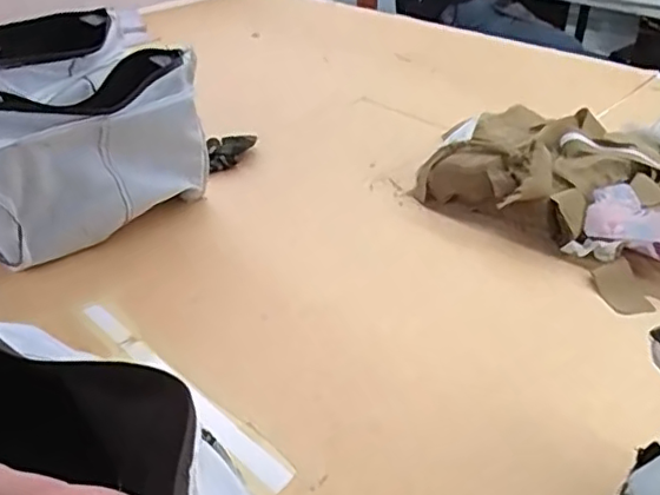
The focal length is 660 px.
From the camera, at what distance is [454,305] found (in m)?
0.672

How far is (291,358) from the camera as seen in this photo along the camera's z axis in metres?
0.609

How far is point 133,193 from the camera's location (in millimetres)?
750

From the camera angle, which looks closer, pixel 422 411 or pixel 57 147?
pixel 422 411

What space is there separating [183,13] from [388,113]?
86.4cm

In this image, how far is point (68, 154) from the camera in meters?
0.671

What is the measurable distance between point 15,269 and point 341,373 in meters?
0.375

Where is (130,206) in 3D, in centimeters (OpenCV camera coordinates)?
(-22.8, -4.6, 75.4)

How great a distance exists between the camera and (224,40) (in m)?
1.579

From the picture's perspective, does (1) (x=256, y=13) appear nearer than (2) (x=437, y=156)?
No

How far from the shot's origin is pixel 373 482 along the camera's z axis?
19.31 inches

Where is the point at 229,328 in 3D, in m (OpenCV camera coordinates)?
(-0.097, 0.078, 0.638)

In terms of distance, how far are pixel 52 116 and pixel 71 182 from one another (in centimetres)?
7.1

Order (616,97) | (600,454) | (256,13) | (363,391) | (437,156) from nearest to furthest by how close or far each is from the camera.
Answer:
(600,454)
(363,391)
(437,156)
(616,97)
(256,13)

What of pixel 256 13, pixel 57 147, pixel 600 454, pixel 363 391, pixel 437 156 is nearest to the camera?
pixel 600 454

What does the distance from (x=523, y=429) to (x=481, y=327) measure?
0.134 metres

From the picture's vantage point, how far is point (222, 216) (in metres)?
0.821

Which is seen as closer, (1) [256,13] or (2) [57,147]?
(2) [57,147]

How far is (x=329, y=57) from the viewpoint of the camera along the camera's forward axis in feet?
4.803

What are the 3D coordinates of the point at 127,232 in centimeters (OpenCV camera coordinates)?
(-24.1, -1.8, 78.7)

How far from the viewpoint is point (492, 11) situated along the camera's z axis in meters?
2.306

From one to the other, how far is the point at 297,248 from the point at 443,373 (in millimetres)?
234

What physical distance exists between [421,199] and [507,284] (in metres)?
0.191
